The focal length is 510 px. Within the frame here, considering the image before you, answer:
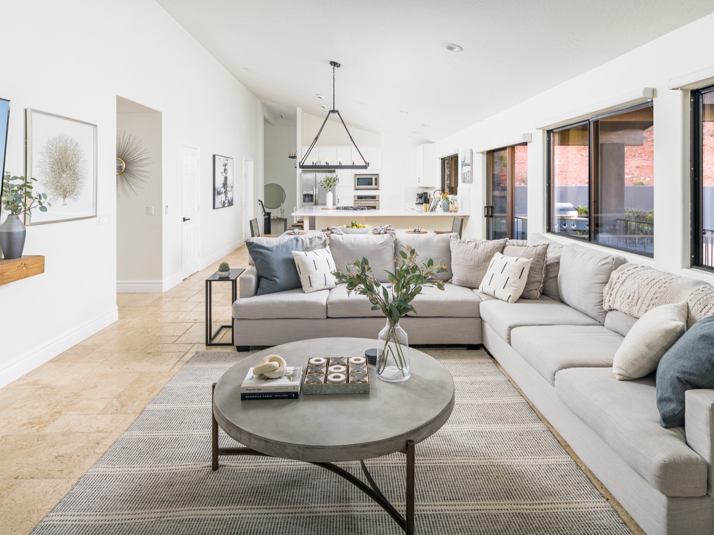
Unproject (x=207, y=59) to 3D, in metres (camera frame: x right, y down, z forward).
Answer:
(-2.36, -3.26, 7.99)

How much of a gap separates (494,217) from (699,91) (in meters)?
4.28

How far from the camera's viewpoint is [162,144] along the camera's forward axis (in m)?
6.24

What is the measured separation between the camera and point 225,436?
2597 millimetres

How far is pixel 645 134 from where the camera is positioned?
3731 millimetres

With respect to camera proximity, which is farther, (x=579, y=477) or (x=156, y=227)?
(x=156, y=227)

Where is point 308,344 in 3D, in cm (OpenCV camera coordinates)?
(-27, 42, 281)

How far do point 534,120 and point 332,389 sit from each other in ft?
14.7

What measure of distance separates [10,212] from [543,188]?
188 inches

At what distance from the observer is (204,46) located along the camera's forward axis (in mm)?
7726

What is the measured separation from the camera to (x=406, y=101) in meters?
7.40

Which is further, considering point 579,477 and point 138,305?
point 138,305

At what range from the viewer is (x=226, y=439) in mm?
2572

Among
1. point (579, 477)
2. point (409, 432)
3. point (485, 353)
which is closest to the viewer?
point (409, 432)

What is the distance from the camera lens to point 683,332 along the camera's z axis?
215 centimetres

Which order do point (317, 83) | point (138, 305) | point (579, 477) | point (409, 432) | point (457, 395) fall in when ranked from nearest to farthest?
point (409, 432) < point (579, 477) < point (457, 395) < point (138, 305) < point (317, 83)

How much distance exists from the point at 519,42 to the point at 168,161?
446 cm

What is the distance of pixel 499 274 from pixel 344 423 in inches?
96.6

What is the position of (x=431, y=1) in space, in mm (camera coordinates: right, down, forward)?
(523, -1876, 3616)

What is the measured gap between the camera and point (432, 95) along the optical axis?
656 cm

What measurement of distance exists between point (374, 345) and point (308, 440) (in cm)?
107

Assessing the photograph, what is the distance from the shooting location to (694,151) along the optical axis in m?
3.15

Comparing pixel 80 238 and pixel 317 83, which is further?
pixel 317 83
